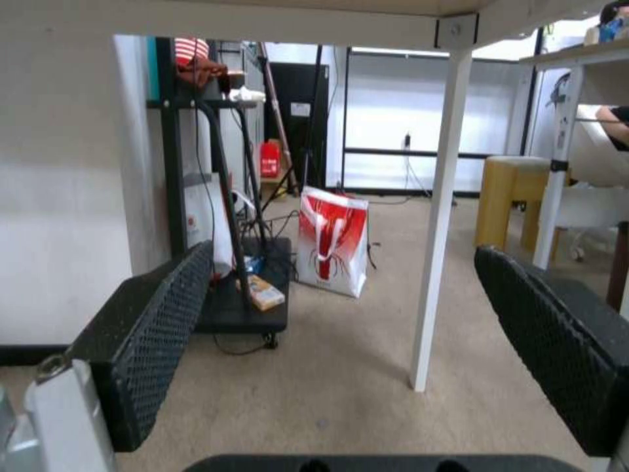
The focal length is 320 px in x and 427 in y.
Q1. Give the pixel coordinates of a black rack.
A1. (228,206)

